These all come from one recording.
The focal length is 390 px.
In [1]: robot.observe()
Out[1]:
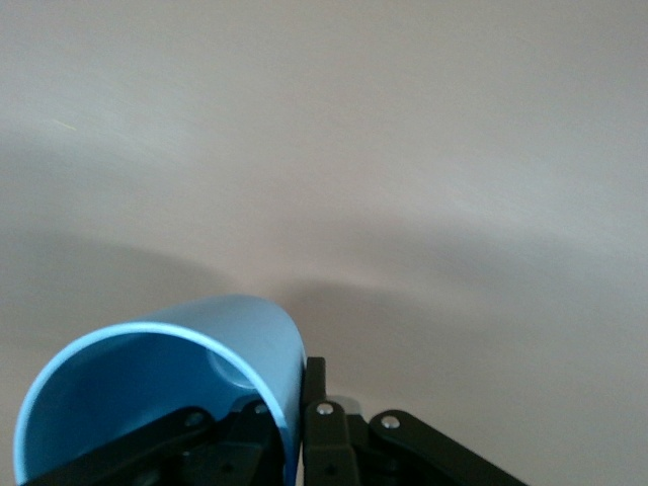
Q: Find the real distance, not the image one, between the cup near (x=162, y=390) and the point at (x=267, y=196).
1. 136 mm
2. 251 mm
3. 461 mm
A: 1
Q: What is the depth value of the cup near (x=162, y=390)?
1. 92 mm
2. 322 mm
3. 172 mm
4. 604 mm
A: 3
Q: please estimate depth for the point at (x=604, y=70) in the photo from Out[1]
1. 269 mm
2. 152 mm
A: 1
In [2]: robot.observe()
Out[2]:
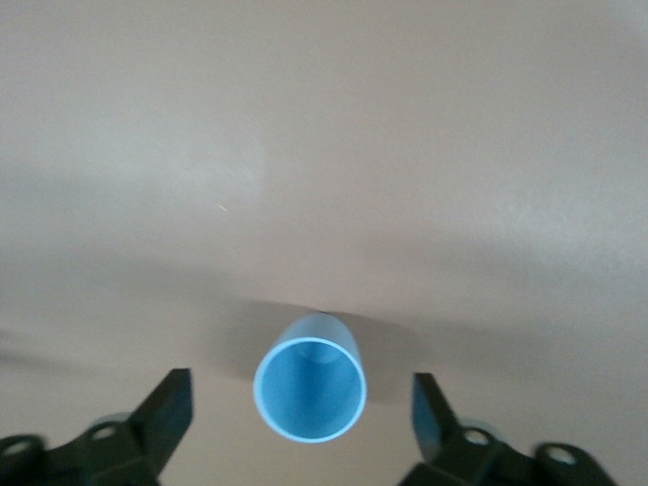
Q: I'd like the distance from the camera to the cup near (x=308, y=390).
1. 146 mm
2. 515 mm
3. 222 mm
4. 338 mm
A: 4
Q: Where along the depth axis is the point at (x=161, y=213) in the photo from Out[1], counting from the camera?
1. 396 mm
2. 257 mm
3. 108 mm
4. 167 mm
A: 2
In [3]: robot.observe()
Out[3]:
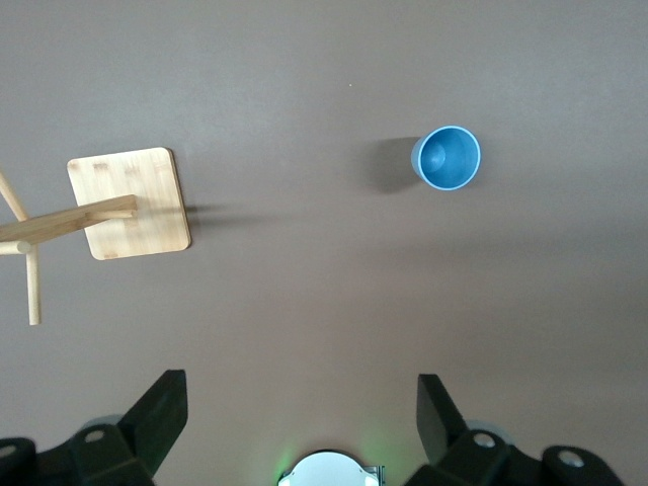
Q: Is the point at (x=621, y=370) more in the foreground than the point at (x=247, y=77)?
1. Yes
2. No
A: 2
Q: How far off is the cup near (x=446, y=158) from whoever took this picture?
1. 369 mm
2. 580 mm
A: 2
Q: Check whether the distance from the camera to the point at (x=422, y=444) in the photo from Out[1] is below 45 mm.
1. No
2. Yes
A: 1
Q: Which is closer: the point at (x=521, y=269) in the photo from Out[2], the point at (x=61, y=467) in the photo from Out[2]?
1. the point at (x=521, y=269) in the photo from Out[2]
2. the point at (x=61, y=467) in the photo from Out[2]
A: 2
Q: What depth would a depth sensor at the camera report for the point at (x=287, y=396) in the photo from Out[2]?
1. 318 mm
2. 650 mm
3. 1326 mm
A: 1
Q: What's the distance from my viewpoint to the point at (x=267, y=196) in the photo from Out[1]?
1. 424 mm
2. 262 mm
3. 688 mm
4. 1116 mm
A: 2
